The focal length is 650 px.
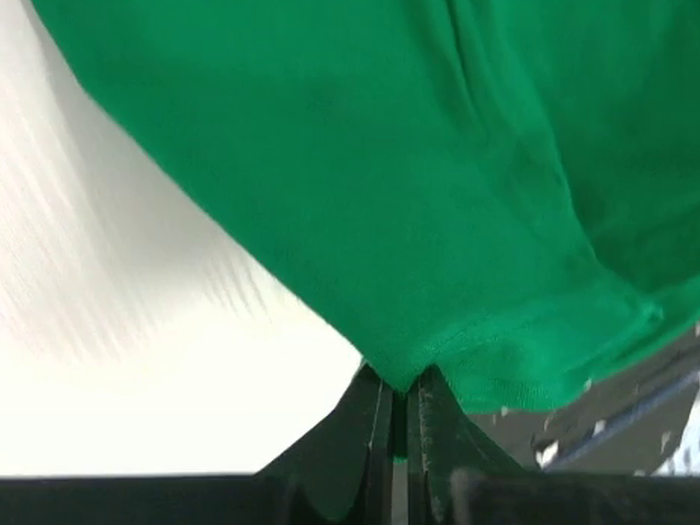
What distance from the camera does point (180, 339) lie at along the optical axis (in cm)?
21.8

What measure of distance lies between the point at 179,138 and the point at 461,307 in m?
0.09

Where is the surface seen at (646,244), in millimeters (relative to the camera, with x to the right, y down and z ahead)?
(93, -6, 197)

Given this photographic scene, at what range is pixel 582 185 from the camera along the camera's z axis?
210 millimetres

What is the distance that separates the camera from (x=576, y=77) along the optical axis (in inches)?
8.79

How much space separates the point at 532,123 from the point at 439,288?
0.07 meters

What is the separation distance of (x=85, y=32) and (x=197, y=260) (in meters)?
0.07

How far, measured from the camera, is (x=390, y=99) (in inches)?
8.03

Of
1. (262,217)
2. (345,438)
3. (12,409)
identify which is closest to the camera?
(345,438)

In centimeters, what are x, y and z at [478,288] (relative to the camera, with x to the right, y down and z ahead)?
(3.7, 0.7, 18.7)

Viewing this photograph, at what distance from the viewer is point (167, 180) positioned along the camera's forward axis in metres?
0.20

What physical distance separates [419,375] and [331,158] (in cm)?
8.6

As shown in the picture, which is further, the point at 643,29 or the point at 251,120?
the point at 643,29

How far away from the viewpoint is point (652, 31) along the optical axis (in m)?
0.22

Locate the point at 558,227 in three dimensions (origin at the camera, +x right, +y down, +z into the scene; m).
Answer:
(0.065, -0.011, 0.198)

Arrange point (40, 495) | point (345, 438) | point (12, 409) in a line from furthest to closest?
point (12, 409)
point (345, 438)
point (40, 495)

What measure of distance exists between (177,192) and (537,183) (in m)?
0.11

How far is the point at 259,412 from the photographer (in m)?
0.23

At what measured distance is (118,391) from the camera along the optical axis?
0.22 metres

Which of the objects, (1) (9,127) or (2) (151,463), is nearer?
(1) (9,127)

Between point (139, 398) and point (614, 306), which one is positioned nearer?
point (614, 306)

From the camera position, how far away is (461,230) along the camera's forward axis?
0.629 ft

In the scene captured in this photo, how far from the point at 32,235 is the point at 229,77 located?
72mm
